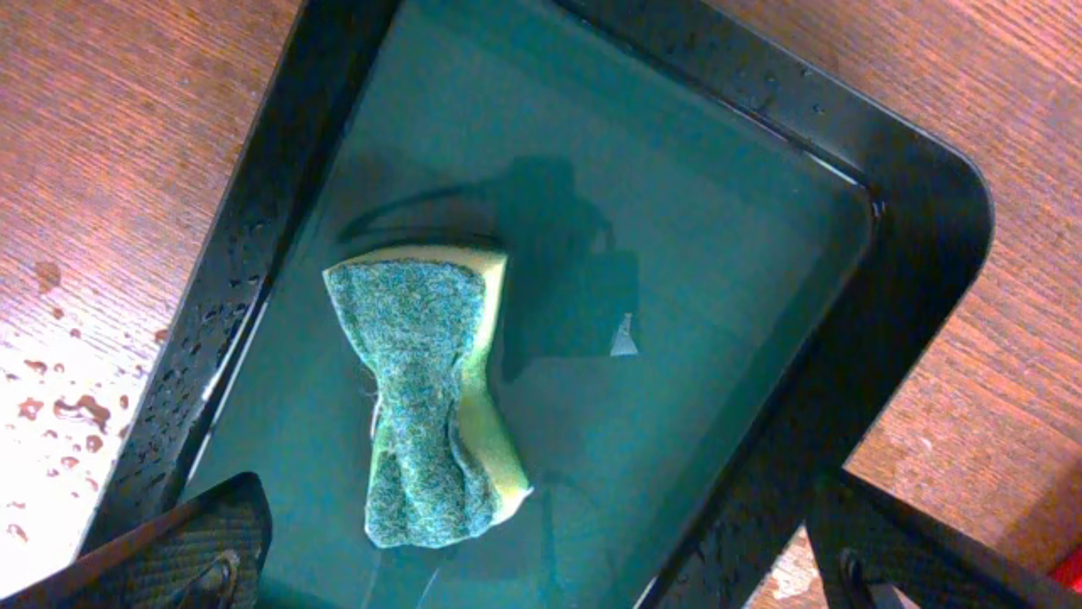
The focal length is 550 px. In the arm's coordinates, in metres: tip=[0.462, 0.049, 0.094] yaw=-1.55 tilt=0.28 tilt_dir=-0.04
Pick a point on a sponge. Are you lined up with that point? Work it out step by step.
Sponge: pixel (415, 293)
Where the gripper would land: (533, 353)
Offset right in the picture ≈ -0.033 m
Offset up in the picture ≈ 0.026 m
Picture right, in the arm's axes = (cos(yaw), sin(yaw)) = (cos(-1.55), sin(-1.55)) = (0.021, -1.000)
Picture up, in the arm's axes = (-sin(yaw), cos(yaw)) = (1.000, 0.021)
Move = offset right × picture right + offset up × picture up = -0.033 × (0.021, -1.000) + 0.026 × (1.000, 0.021) = (0.025, 0.034) m
Goal = tip + move = (0.462, 0.049) + (0.025, 0.034) = (0.487, 0.083) m
Distance to move = √(0.025² + 0.034²) = 0.042 m
Lined up (within 0.02 m)? 0.042 ≥ 0.02, so no
